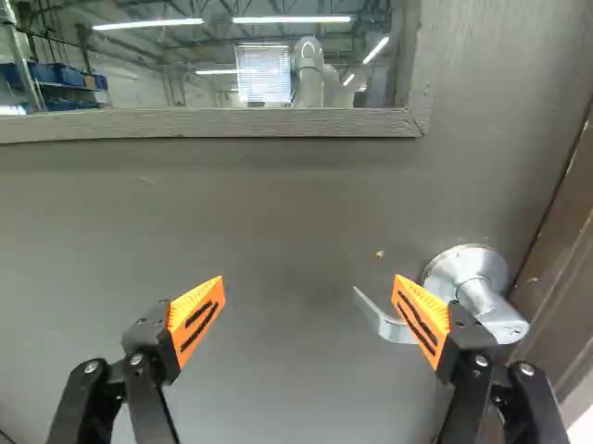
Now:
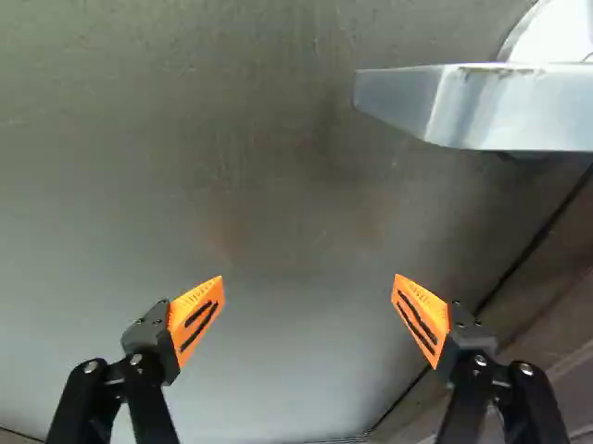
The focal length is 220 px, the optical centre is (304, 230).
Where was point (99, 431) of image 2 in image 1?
on the gripper
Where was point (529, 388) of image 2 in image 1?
on the gripper
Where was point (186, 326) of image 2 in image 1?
on the gripper
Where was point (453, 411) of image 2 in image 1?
on the gripper
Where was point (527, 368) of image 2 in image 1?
on the gripper
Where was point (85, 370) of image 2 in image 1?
on the gripper
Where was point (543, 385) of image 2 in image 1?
on the gripper
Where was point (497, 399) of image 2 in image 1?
on the gripper
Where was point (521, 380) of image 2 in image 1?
on the gripper
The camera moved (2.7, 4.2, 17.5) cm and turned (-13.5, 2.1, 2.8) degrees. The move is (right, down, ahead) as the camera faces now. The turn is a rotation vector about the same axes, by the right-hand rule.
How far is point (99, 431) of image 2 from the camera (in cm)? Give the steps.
Same point in image 1: it moves with the camera, so can't triangulate
Depth by eye ≈ 8.6 cm
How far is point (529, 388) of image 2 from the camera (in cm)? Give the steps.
Same point in image 1: it moves with the camera, so can't triangulate
Depth by eye ≈ 8.8 cm
